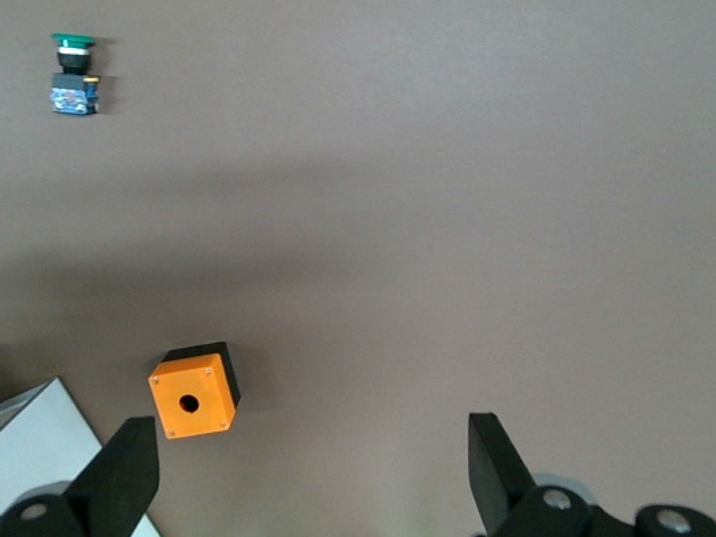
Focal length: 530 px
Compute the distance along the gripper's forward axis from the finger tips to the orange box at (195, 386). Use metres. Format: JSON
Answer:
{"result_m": 0.390}
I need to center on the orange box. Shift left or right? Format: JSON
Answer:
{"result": "left"}
